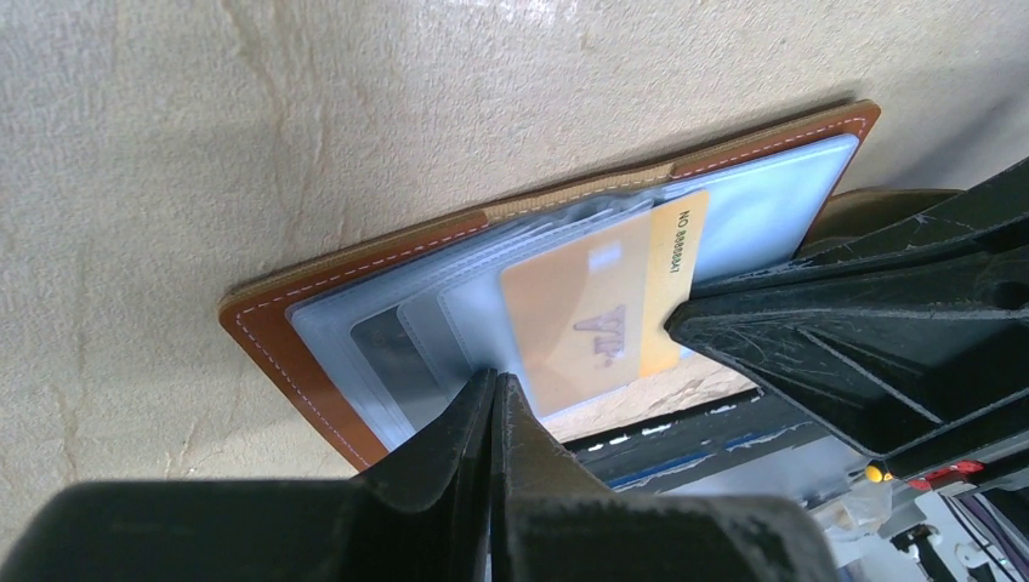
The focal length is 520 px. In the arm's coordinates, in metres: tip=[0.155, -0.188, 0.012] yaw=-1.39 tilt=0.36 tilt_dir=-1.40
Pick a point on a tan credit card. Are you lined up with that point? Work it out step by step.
Tan credit card: pixel (595, 291)
Spot straight below the gripper: (483, 352)
Gap right in the picture ~ 0.029 m
Gap up in the picture ~ 0.025 m
Picture right, in the arm's axes = (cos(yaw), sin(yaw)) = (cos(-1.39), sin(-1.39)) = (0.180, -0.984)
Picture up, in the arm's axes = (-sin(yaw), cos(yaw)) = (0.984, 0.180)
Move = gap right * picture right + gap up * picture up = 0.029 * (0.180, -0.984) + 0.025 * (0.984, 0.180) = (0.030, -0.024) m
New position = tip + move = (0.155, -0.188) + (0.030, -0.024) = (0.185, -0.212) m
Distance to move = sqrt(0.030**2 + (-0.024)**2) = 0.038 m
Lined up (within 0.02 m)? 0.038 >= 0.02, so no
